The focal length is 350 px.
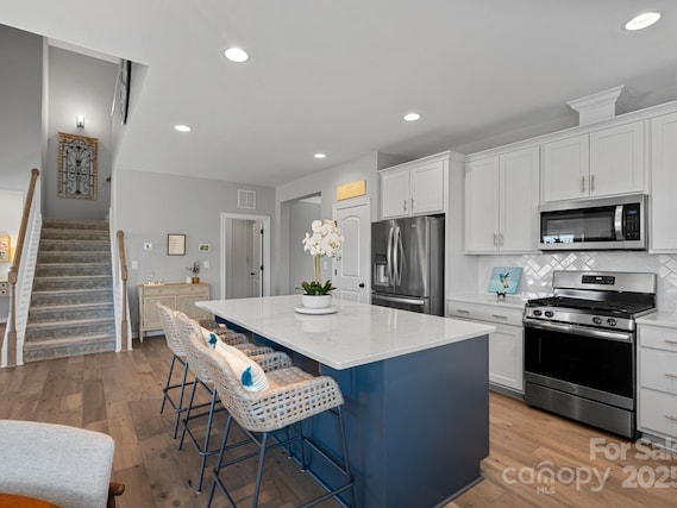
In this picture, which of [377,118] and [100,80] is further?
[100,80]

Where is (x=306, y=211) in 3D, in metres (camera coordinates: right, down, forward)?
(-0.70, -0.93, 7.66)

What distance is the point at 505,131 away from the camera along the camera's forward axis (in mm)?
3811

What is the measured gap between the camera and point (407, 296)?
12.8 ft

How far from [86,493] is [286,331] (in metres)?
1.11

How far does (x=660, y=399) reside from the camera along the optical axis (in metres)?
2.39

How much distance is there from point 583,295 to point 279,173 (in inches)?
168

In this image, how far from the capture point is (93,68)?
7285 mm

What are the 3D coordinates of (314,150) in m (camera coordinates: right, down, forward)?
(-0.30, -1.29, 4.41)

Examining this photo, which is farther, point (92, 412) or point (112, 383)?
point (112, 383)

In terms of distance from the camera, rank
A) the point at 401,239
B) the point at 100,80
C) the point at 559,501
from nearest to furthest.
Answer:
the point at 559,501 < the point at 401,239 < the point at 100,80

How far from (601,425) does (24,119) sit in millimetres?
8624

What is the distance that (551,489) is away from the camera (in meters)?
1.99

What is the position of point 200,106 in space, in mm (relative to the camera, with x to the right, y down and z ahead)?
(-1229, -1313, 3136)

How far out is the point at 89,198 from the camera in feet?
23.8

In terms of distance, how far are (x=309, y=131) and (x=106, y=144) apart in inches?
234

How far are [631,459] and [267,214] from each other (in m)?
5.75

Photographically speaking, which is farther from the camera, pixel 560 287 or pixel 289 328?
pixel 560 287

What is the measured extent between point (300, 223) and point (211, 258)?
2.17 m

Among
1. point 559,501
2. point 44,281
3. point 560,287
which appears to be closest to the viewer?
point 559,501

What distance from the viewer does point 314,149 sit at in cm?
436

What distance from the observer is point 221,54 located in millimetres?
2318

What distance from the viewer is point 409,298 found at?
3873mm
